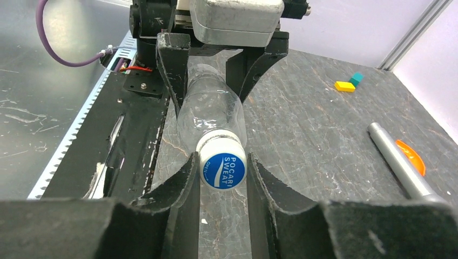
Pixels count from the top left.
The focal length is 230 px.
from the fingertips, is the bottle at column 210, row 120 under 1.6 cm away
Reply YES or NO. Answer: NO
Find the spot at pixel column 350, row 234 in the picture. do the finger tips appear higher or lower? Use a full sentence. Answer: The finger tips are higher in the picture.
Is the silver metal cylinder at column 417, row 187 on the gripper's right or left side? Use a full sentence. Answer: Compared with the jaws, the silver metal cylinder at column 417, row 187 is off to the right.
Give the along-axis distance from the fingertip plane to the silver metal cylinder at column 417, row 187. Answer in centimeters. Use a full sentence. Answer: The silver metal cylinder at column 417, row 187 lies ahead of the gripper tips, along the gripper axis, by 9.1 cm.
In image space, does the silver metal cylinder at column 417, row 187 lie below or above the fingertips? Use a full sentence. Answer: The silver metal cylinder at column 417, row 187 appears below the fingertips in the frame.
